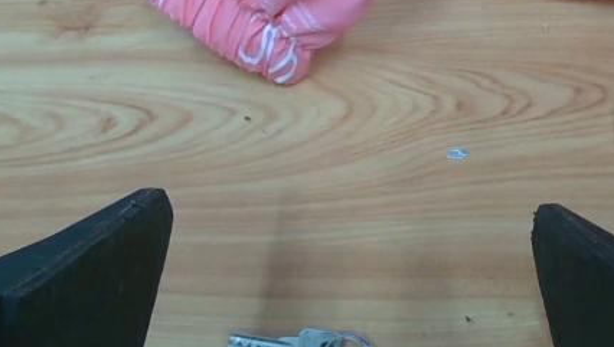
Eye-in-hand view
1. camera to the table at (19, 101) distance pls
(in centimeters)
28.6 centimeters from the camera.
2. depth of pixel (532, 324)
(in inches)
Roughly 7.9 inches.
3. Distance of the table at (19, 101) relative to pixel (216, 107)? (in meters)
0.094 meters
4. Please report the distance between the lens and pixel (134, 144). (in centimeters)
It's roughly 26.4 centimeters from the lens.
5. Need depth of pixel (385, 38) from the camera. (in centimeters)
Looks like 26.2 centimeters.
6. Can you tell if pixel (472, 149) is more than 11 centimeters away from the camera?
Yes
